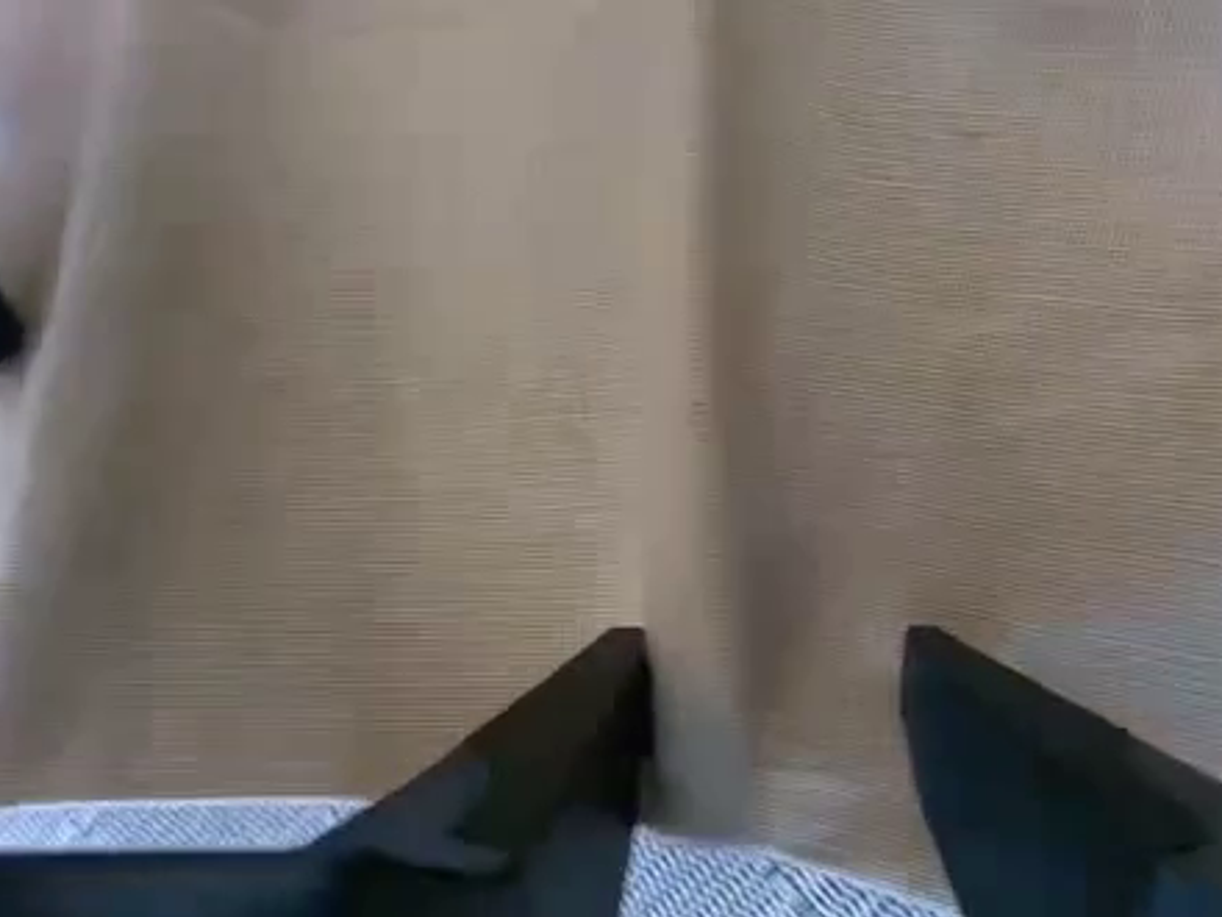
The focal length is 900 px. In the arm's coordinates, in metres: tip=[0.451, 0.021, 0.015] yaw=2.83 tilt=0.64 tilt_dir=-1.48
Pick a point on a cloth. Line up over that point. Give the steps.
Cloth: at (781, 329)
Spot straight below the gripper: (779, 666)
Gap right in the picture ≈ 0.002 m
Gap up in the picture ≈ 0.044 m
Picture right, in the arm's axes = (cos(yaw), sin(yaw)) = (cos(2.83), sin(2.83)) = (-0.952, 0.307)
Picture up, in the arm's axes = (-sin(yaw), cos(yaw)) = (-0.307, -0.952)
Move = gap right × picture right + gap up × picture up = 0.002 × (-0.952, 0.307) + 0.044 × (-0.307, -0.952) = (-0.015, -0.041) m
Target = tip + move = (0.451, 0.021) + (-0.015, -0.041) = (0.436, -0.020) m
Distance to move = √((-0.015)² + (-0.041)²) = 0.044 m
Lined up before the move (within 0.02 m)? 0.044 ≥ 0.02, so no
